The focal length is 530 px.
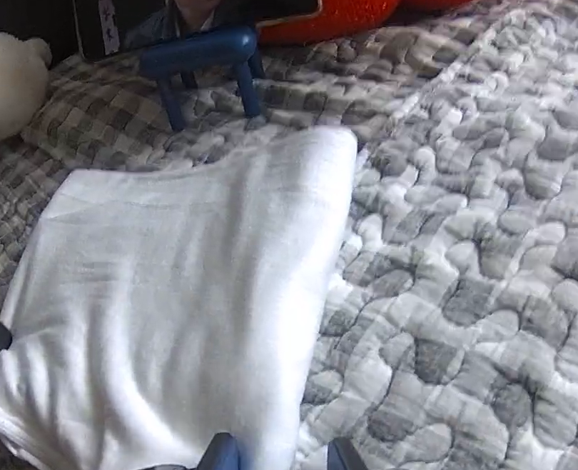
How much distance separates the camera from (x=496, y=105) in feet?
0.89

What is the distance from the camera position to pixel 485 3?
38.2 cm

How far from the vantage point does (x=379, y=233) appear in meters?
0.23

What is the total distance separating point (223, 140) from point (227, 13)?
0.279 feet

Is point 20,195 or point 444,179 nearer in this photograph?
point 444,179

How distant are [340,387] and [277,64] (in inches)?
11.05

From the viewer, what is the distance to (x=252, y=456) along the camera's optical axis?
154 millimetres

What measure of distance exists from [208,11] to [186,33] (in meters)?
0.02

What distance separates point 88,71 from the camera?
19.35 inches

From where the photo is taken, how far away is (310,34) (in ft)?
1.23

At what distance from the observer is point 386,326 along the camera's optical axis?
19.5cm

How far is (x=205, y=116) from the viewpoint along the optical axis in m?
0.36

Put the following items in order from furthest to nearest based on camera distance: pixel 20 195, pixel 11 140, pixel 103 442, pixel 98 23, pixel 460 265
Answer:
pixel 11 140, pixel 20 195, pixel 98 23, pixel 460 265, pixel 103 442

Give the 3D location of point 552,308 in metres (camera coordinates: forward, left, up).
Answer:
(0.178, -0.098, -0.024)

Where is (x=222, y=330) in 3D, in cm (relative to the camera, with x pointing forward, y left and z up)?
(19.3, 2.5, -3.5)

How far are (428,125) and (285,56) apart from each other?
0.538 feet

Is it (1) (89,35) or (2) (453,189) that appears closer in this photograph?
(2) (453,189)

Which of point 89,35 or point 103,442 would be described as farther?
point 89,35

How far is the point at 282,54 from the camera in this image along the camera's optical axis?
0.39 m

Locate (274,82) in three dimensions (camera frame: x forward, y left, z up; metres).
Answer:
(0.361, 0.010, 0.107)

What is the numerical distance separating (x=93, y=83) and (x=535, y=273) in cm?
39.7

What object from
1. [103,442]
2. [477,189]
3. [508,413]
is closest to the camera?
[508,413]

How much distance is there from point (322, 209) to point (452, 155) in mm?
77
